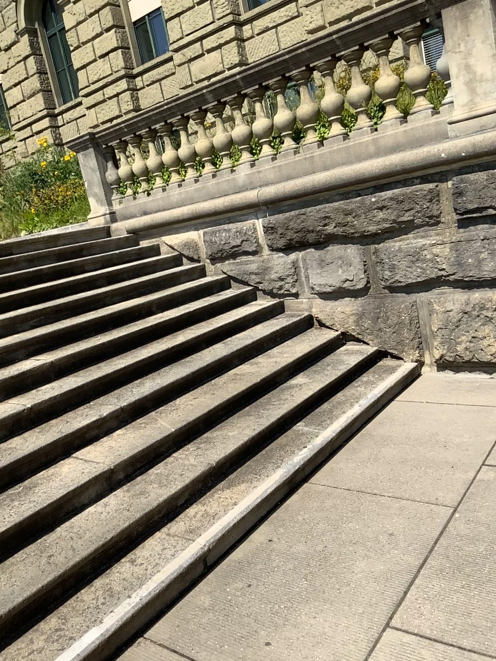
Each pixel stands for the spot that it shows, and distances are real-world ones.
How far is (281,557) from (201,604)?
0.43 metres

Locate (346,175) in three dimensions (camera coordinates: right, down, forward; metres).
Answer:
(0.84, -1.24, 4.63)

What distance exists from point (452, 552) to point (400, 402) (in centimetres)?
182

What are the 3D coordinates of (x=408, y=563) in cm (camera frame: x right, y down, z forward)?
(68, 102, 233)

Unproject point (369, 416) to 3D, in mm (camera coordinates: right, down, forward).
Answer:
(884, 666, 3963)

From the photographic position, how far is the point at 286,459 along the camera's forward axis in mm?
3279

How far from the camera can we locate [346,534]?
2.62m

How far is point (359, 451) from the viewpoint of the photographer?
344cm

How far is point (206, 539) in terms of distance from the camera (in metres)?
2.58

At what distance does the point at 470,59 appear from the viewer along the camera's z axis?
12.8ft

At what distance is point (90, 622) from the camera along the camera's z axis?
2.20 m

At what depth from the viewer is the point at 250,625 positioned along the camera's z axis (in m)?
2.16

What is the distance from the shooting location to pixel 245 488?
9.82 feet

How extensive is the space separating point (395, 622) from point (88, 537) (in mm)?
1372

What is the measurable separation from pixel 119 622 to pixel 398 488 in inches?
61.2

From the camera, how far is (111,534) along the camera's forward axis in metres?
2.55
